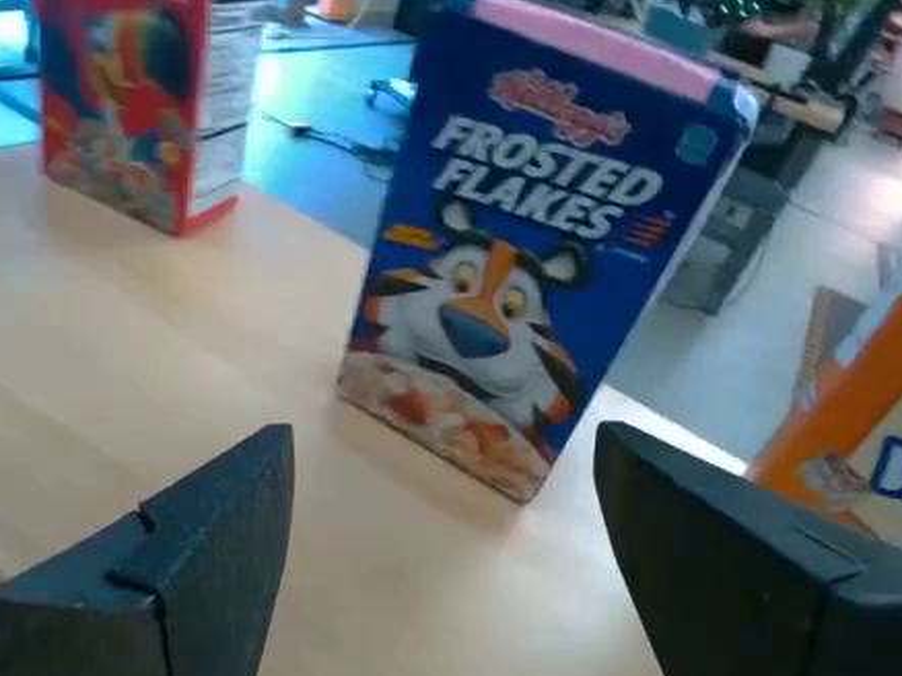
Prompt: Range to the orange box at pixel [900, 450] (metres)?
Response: That's 0.141 metres.

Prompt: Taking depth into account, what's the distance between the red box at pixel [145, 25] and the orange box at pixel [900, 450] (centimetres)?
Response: approx 25.1 centimetres

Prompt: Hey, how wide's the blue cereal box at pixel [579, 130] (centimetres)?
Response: Best guess: 7.1 centimetres.

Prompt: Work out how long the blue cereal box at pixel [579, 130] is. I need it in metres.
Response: 0.124 metres or so.

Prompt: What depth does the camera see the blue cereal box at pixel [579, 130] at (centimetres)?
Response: It's about 14.7 centimetres away.

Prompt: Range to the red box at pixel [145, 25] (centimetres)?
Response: Depth: 23.0 centimetres.

